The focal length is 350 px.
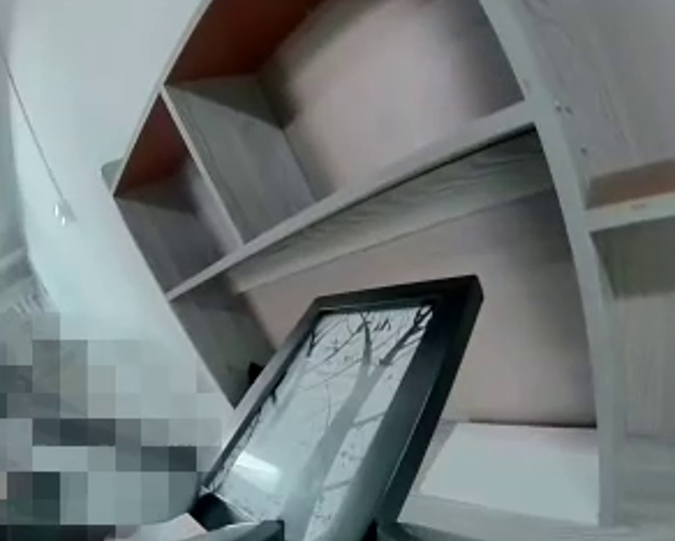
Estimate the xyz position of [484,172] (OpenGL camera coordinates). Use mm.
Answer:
(130, 92, -307)

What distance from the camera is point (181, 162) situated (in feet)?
2.029

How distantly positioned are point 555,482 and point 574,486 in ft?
0.067

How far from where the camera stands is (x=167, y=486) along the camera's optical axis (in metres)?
0.122

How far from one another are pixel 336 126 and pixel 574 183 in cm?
29.2

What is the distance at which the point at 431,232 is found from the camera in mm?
381

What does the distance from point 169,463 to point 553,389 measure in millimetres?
388

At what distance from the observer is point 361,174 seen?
1.358 feet

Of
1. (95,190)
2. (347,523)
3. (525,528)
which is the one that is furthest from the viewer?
(95,190)

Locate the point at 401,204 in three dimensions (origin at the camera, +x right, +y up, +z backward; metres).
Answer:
(0.066, 0.070, -0.373)

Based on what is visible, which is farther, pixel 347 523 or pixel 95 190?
pixel 95 190

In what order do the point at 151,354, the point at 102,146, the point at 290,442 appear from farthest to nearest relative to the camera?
the point at 151,354
the point at 102,146
the point at 290,442

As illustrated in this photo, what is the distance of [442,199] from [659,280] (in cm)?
21.3

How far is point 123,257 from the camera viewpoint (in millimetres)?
1094

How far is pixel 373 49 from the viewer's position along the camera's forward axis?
345mm

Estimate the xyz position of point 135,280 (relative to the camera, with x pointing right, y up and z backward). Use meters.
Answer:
(-0.689, -0.011, -1.113)

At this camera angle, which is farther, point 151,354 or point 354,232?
point 151,354

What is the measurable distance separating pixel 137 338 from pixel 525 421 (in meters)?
1.600

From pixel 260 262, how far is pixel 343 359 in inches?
18.06

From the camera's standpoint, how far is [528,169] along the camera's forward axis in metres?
0.285

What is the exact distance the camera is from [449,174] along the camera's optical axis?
1.065 ft

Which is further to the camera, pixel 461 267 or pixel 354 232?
pixel 354 232

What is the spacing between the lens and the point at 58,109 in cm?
96.1
